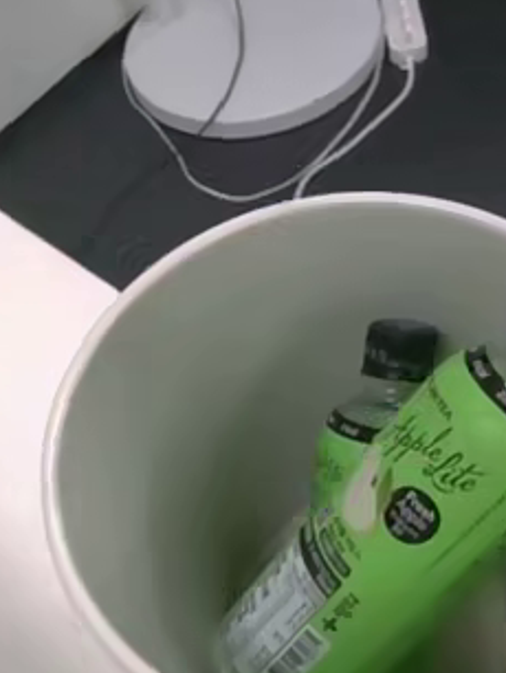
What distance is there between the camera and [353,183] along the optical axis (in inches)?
65.19

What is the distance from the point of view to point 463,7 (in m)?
1.916

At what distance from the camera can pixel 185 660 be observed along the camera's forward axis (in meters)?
0.336

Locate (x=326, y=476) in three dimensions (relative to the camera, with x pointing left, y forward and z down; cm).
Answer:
(-3.2, 36.9, 6.0)

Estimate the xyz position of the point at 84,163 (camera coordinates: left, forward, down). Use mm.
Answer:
(345, 1811, -350)

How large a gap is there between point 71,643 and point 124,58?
1645 mm

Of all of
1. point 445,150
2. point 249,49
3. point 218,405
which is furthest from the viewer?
point 249,49

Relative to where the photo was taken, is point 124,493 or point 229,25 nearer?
point 124,493

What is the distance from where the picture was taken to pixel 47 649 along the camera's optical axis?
1.602ft

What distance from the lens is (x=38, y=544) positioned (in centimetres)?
53.0

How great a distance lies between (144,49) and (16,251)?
1376 millimetres

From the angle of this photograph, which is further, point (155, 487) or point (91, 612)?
point (155, 487)

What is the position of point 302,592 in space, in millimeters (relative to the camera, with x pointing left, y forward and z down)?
(-18, 308, 93)

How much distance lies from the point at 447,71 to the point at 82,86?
783 millimetres

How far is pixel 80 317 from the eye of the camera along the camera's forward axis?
63.1 centimetres

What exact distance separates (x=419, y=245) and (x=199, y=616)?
0.194 metres

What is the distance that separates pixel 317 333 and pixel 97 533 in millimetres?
141

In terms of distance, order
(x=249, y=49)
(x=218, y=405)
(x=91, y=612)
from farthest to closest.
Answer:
1. (x=249, y=49)
2. (x=218, y=405)
3. (x=91, y=612)

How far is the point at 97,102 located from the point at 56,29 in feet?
0.544

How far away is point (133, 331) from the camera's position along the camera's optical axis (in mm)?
335

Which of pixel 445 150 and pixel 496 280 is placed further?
pixel 445 150

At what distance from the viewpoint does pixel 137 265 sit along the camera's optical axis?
162.2cm

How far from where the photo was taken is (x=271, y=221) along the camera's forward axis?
34.4cm
